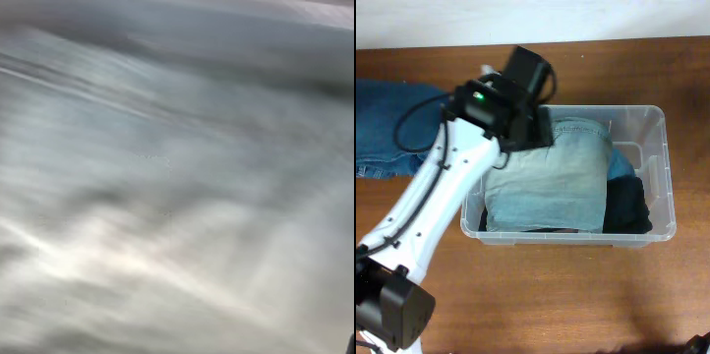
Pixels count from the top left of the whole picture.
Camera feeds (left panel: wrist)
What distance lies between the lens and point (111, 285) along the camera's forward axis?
259 mm

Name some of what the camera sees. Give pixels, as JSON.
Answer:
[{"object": "light denim", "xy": [241, 256]}]

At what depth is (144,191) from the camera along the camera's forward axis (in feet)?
0.846

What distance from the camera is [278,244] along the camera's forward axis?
26.8 centimetres

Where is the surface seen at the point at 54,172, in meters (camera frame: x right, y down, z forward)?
(-0.070, -0.002, 0.253)

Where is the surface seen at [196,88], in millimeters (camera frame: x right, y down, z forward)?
(10, -49, 258)

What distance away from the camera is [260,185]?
10.45 inches

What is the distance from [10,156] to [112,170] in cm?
5.9

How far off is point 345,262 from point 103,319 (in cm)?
14.6

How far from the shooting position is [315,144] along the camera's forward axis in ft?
0.879

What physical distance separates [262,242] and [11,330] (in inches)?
6.18

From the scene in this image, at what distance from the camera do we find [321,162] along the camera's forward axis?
0.883 ft

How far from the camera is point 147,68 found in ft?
0.833

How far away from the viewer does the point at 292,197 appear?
268 mm

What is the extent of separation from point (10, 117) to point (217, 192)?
124 mm
